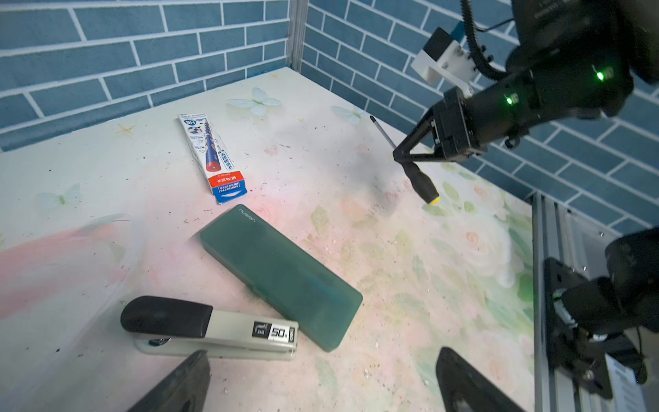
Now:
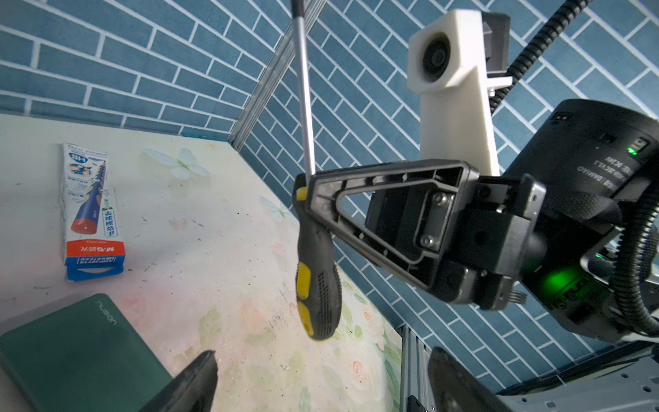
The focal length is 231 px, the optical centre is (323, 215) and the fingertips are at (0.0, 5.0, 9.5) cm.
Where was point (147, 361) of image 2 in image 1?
[283, 241]
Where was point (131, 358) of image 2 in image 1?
[273, 240]
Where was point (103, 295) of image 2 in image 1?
[241, 205]
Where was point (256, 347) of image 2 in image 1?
[362, 230]
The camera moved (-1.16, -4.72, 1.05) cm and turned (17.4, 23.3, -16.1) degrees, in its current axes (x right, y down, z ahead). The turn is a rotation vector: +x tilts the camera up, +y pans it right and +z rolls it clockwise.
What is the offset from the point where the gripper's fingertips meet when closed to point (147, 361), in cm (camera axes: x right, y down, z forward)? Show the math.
Same point in image 1: (283, 241)
Lens distortion: small, but non-square pixels can throw off triangulation
Depth ≈ 21.0 cm
Right of the camera ≈ -16.1 cm
Down from the camera ≈ 12.4 cm
From the fingertips = (right, down, depth) - fingertips = (-16.1, 12.4, 21.0) - (0.0, 5.0, 9.5) = (-16.1, 7.4, 11.5) cm
Would closing now pinch that exact spot? no
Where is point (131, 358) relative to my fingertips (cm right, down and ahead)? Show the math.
Same point in image 1: (273, 240)
Lens distortion: small, but non-square pixels can throw off triangulation
Depth ≈ 20.3 cm
Right of the camera ≈ -17.0 cm
Down from the camera ≈ 11.8 cm
From the fingertips = (right, down, depth) - fingertips = (-17.0, 11.8, 20.3) - (0.0, 5.0, 9.5) = (-17.0, 6.8, 10.8) cm
Would closing now pinch that exact spot? no
